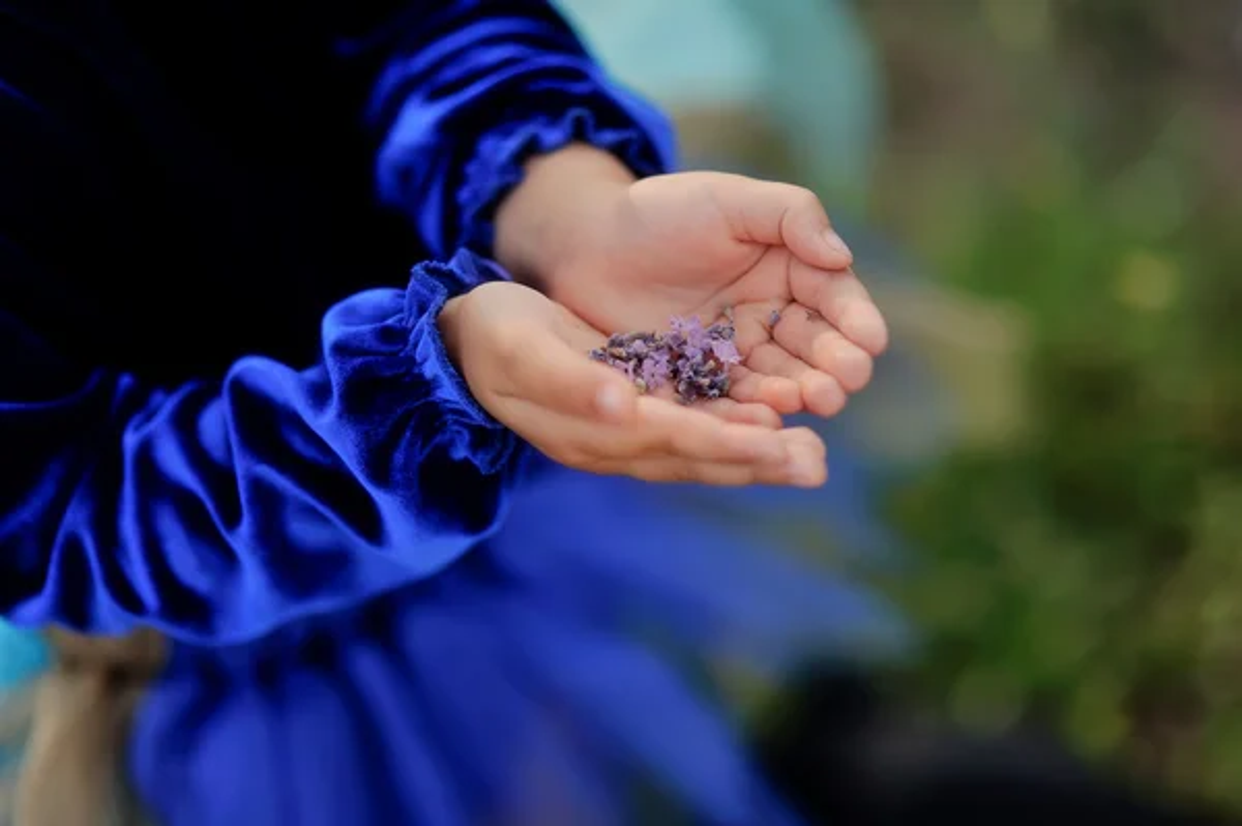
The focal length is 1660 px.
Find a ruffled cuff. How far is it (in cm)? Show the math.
Location: (439, 363)
Opposite edges: (433, 261), (481, 470)
Apparent size = √((481 − 433)² + (470 − 261)²) = 214 px
Actual size ≈ 6.3 cm
Depth = focal length × actual size / apparent size = 1660 × 6.3 / 214 = 48.9 cm
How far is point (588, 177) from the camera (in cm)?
54.5
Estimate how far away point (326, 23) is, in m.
0.61
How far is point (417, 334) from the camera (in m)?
0.48
